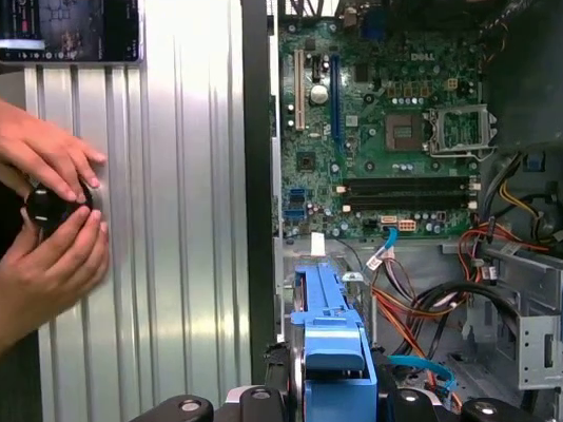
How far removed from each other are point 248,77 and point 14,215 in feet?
1.26

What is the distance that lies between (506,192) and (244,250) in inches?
11.68

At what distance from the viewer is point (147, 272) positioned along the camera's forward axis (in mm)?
497

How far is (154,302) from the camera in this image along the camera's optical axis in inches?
19.71

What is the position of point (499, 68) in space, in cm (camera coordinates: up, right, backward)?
(15.1, 23.0, -43.0)

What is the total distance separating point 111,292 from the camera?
497 millimetres

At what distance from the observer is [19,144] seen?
42.6cm

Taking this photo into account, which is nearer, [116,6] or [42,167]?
[42,167]

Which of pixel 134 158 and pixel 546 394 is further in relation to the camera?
pixel 134 158

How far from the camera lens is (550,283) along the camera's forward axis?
340mm

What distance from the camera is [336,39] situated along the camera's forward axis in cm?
46.0

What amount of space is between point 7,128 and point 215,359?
0.34m

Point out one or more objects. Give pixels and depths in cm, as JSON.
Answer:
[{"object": "small black round knob", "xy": [50, 207], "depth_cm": 44.5}, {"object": "black phone", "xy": [68, 27], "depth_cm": 47.1}]

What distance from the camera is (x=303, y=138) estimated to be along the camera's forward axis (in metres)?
0.47

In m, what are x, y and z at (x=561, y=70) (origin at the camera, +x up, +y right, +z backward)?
(0.115, 0.229, -0.331)

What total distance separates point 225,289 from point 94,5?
0.35 metres

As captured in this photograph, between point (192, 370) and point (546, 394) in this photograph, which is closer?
point (546, 394)

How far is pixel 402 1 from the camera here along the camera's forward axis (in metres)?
0.34
